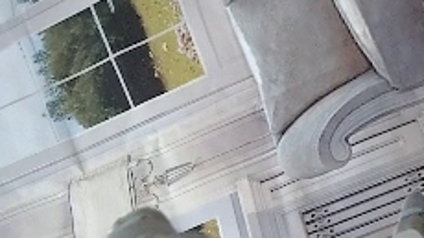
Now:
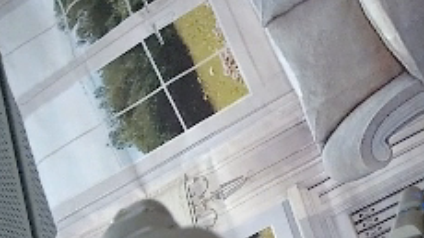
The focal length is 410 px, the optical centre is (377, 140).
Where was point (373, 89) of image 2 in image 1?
[337, 84]
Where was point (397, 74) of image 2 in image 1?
[363, 71]
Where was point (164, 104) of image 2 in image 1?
[111, 77]
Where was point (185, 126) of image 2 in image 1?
[132, 103]
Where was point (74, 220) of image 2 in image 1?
[0, 194]
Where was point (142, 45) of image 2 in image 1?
[91, 10]
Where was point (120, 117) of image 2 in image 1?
[61, 86]
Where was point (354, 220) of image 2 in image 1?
[306, 220]
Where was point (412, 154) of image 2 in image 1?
[371, 155]
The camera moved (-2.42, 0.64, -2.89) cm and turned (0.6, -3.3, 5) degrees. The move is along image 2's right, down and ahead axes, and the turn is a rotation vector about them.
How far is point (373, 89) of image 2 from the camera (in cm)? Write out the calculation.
In image 1: (337, 84)
Lens distortion: small
Without the rotation = (337, 84) rotated by (-0.6, 3.3, -5) degrees = (356, 91)
Shift in x = 356 - 373 = -17 px
Pixels from centre = 356 - 377 = -21 px
Depth = (focal length × move right - pixels from centre × move ahead) / shift = (410 × (-2.42) - (-21) × (-2.89)) / (-17) = (-992.2 - 60.69) / (-17) = -1052.89 / (-17) = 61.9 cm
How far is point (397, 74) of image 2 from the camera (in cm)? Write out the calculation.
In image 1: (363, 71)
Lens distortion: small, but non-square pixels can throw off triangulation
Depth by eye ≈ 60.8 cm
